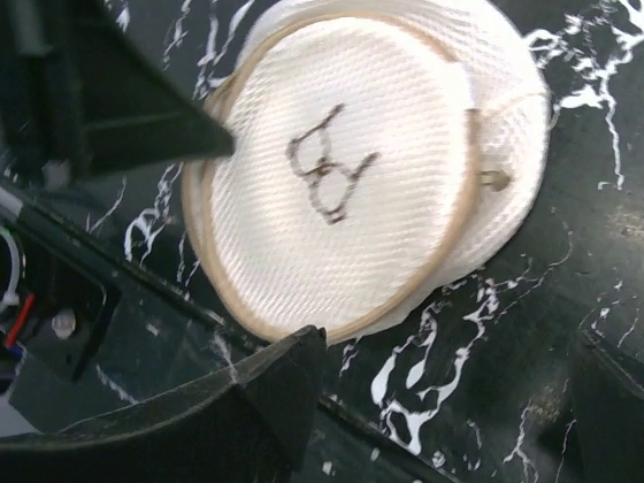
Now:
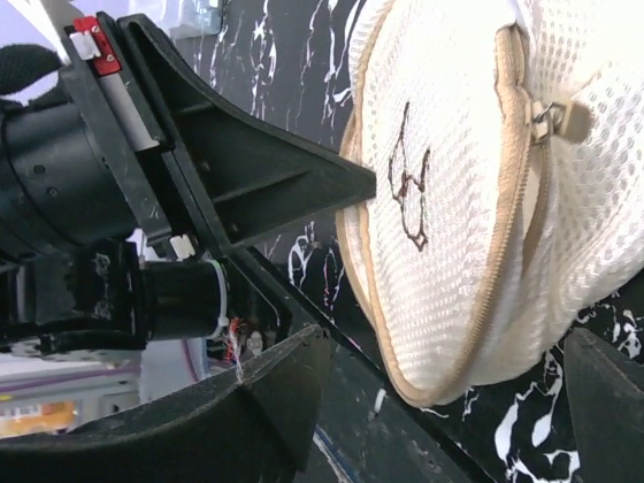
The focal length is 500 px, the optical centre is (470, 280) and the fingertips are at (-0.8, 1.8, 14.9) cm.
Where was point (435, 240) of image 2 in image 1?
[357, 220]
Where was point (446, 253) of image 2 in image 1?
[373, 232]
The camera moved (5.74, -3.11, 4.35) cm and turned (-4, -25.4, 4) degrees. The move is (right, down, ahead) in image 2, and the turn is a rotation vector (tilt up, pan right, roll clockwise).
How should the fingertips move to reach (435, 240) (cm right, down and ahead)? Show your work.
Same point in image 1: (357, 220)
Lens distortion: small
Without the rotation = (357, 220) rotated by (4, 25.4, -4) degrees = (577, 184)
Shift in x = 577 - 435 = 142 px
Pixels from centre = 577 - 470 = 107 px
Depth = (focal length * move right - pixels from centre * move ahead) / shift = (500 * 5.74 - 107 * 4.35) / 142 = (2870 - 465.45) / 142 = 2404.55 / 142 = 16.9 cm
Right of the camera = (x - centre x) * depth / focal length = (435 - 470) * 16.9 / 500 = -1.2 cm
Down from the camera = (y - centre y) * depth / focal length = (240 - 280) * 16.9 / 500 = -1.4 cm
Offset = (right, down, depth) - fingertips = (-1.2, -1.4, 16.9) - (-0.8, 1.8, 14.9) = (-0.4, -3.2, 2.0) cm
If I closed now, would that point be between the fingertips? no
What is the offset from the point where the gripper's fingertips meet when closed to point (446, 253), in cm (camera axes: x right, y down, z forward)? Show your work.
Same point in image 1: (373, 232)
Lens distortion: small
Without the rotation = (373, 232) rotated by (4, 25.4, -4) degrees = (594, 194)
Shift in x = 594 - 446 = 148 px
Pixels from centre = 594 - 470 = 124 px
Depth = (focal length * move right - pixels from centre * move ahead) / shift = (500 * 5.74 - 124 * 4.35) / 148 = (2870 - 539.4) / 148 = 2330.6 / 148 = 15.7 cm
Right of the camera = (x - centre x) * depth / focal length = (446 - 470) * 15.7 / 500 = -0.8 cm
Down from the camera = (y - centre y) * depth / focal length = (253 - 280) * 15.7 / 500 = -0.8 cm
Offset = (right, down, depth) - fingertips = (-0.8, -0.8, 15.7) - (-0.8, 1.8, 14.9) = (0.0, -2.6, 0.8) cm
If I closed now, would that point be between the fingertips? no
